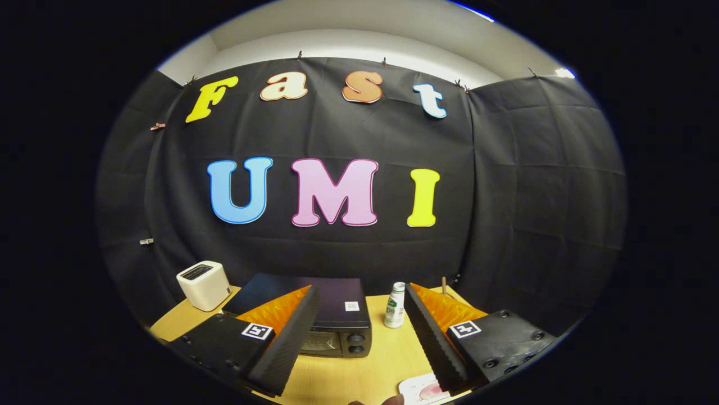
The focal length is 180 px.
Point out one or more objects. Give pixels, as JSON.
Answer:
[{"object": "wooden table", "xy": [337, 377]}]

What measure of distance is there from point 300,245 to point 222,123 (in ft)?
2.627

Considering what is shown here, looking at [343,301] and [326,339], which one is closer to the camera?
[326,339]

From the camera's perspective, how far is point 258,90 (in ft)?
2.051

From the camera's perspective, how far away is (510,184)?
2.399 feet

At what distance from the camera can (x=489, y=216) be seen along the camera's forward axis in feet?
2.767

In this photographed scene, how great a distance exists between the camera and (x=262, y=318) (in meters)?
0.081

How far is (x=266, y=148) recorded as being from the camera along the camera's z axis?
26.63 inches

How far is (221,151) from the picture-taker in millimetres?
618

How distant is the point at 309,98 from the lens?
0.696 meters

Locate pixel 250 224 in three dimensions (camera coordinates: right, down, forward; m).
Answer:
(-0.492, 0.070, 0.681)

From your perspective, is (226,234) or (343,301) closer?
(343,301)

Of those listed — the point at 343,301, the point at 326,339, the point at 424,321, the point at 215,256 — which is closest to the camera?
the point at 424,321

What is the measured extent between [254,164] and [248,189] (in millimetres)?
127

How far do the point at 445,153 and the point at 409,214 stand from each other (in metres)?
0.435

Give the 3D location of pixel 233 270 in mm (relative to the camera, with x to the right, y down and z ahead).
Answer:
(-618, 326, 663)

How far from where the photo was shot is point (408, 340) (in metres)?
0.395

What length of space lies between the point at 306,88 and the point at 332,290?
989 millimetres
